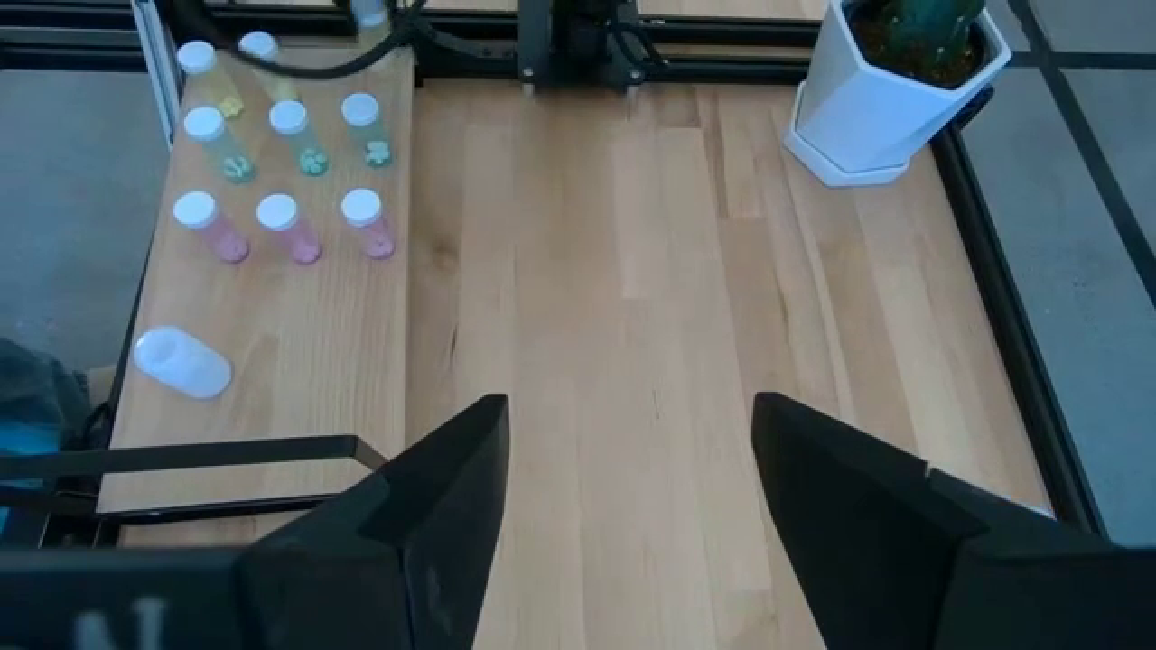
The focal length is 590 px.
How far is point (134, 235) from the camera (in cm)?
141.8
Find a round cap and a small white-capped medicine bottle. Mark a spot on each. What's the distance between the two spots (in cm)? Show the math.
Round cap: pixel (279, 206), depth ≈ 40.1 cm
Small white-capped medicine bottle: pixel (174, 358), depth ≈ 36.1 cm
Gap across the image ≈ 11.2 cm
Depth gap = 40.1 − 36.1 = 4.0 cm
Total distance = √(gap across the image² + depth gap²) = √(11.2² + 4.0²) = 11.9 cm
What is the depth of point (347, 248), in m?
0.46
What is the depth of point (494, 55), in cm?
57.9
